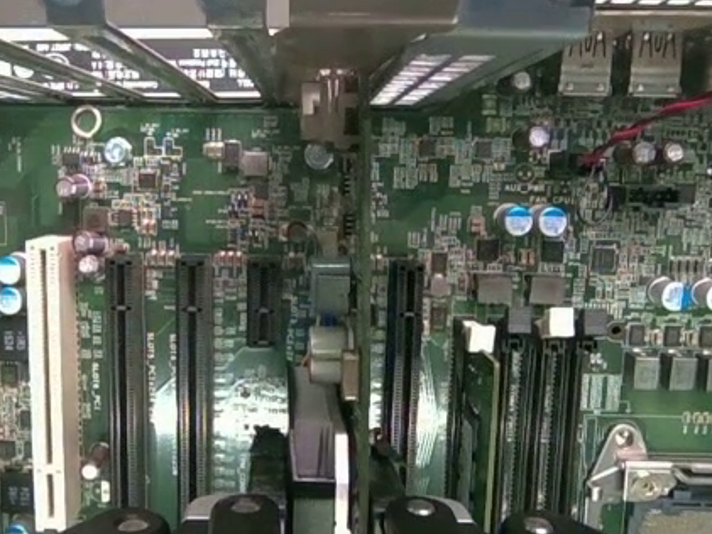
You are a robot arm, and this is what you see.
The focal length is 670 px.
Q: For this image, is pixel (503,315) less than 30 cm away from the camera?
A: Yep.
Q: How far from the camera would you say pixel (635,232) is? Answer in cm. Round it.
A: Maybe 20 cm.
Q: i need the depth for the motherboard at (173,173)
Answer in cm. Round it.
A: 19 cm.
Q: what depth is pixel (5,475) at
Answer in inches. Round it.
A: About 8 in from the camera.
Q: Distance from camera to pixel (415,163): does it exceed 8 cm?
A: Yep.
